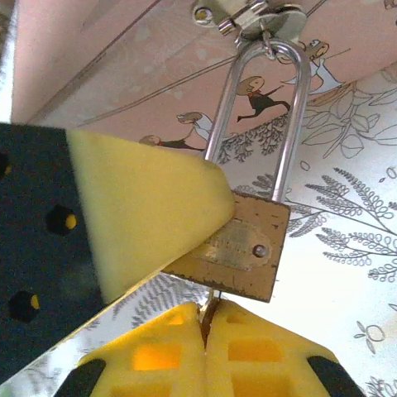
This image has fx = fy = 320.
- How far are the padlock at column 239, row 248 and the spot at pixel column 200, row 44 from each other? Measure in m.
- 0.064 meters
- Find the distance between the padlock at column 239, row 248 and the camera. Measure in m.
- 0.081 meters
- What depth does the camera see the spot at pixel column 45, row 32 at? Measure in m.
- 0.138 meters
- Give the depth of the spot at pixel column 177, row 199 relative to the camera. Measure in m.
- 0.072 meters
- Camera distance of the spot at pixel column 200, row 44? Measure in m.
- 0.100 meters
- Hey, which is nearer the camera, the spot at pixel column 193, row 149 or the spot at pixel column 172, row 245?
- the spot at pixel column 172, row 245
